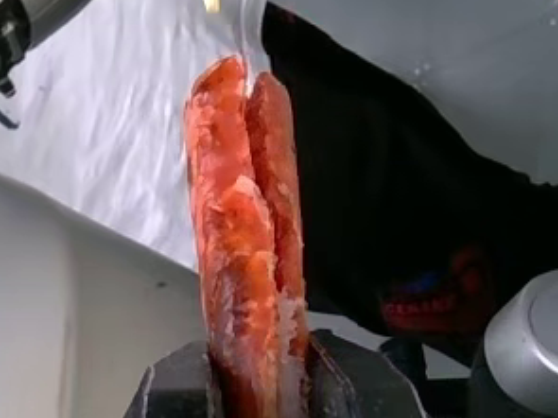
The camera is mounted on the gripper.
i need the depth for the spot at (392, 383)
The depth of the spot at (392, 383) is 77 mm.
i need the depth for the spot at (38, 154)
The depth of the spot at (38, 154) is 563 mm.
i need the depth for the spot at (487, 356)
The depth of the spot at (487, 356) is 454 mm.
